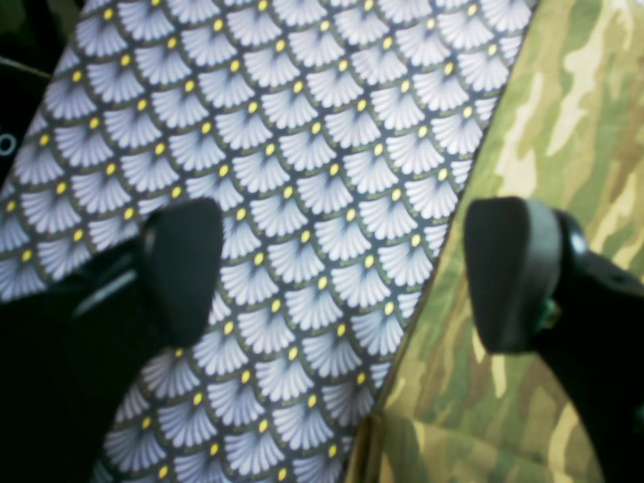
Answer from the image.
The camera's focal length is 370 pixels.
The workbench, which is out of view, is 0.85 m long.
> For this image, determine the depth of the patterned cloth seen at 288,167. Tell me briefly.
Close to 0.207 metres.
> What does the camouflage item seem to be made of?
It seems to be made of fabric.
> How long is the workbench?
The workbench is 0.85 m long.
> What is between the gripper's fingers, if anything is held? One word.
Nothing
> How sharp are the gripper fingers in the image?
Blurry and out of focus
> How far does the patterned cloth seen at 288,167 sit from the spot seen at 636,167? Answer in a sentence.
My estimate is 0.191 metres.
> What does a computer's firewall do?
Filters network traffic
